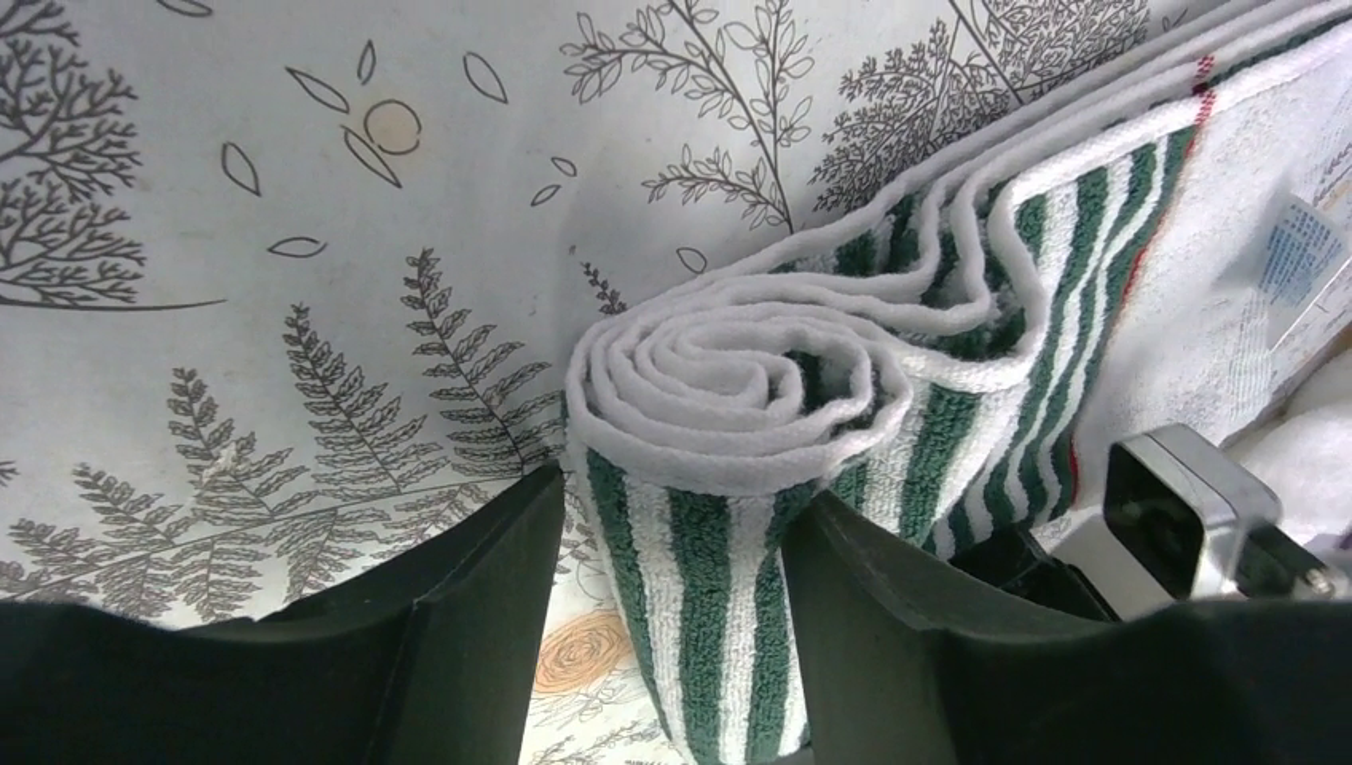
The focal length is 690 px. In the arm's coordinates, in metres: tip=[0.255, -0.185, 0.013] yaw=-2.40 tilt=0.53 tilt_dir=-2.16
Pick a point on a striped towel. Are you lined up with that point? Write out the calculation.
Striped towel: at (866, 367)
Where the gripper would land: (667, 479)
Offset right in the picture ~ 0.030 m
Offset up in the picture ~ 0.035 m
Picture right, in the arm's axes = (cos(yaw), sin(yaw)) = (cos(-2.40), sin(-2.40)) = (-0.737, -0.675)
Picture up, in the arm's axes = (-sin(yaw), cos(yaw)) = (0.675, -0.737)
Move = offset right * picture right + offset up * picture up = 0.030 * (-0.737, -0.675) + 0.035 * (0.675, -0.737) = (0.002, -0.046) m
Target = tip + move = (0.255, -0.185) + (0.002, -0.046) = (0.257, -0.231) m
Length of the move = sqrt(0.002**2 + (-0.046)**2) = 0.046 m
Lined up (within 0.02 m)? 0.046 >= 0.02, so no
